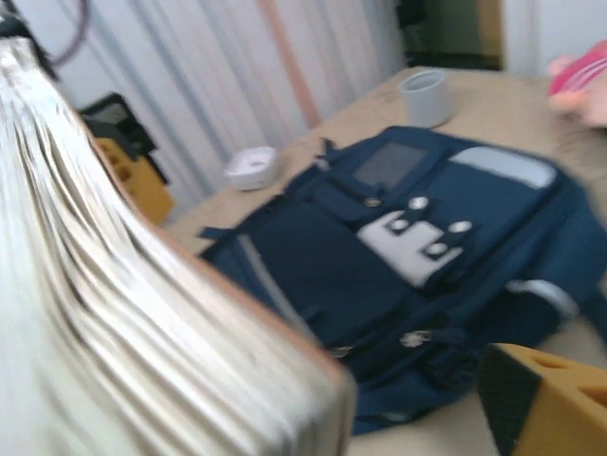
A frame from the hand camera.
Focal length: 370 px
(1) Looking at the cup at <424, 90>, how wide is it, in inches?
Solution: 2.8 in
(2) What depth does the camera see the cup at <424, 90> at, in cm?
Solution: 58.8 cm
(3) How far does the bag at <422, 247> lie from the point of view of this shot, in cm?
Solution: 37.4 cm
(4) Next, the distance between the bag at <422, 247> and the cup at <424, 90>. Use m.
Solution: 0.327 m
